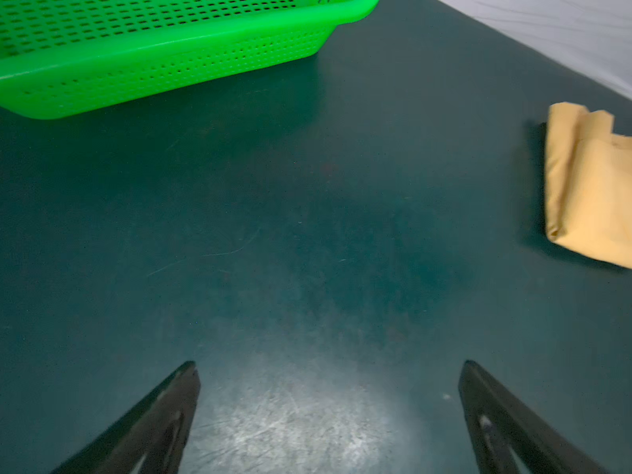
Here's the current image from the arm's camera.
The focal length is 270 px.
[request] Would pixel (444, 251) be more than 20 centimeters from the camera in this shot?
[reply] Yep.
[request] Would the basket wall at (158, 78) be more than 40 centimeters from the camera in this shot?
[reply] Nope.
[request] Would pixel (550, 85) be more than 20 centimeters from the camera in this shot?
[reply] Yep.
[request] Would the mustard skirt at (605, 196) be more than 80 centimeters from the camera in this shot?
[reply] Nope.
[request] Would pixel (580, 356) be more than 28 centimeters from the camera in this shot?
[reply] Yep.
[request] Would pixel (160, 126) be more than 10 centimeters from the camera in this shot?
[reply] Yep.
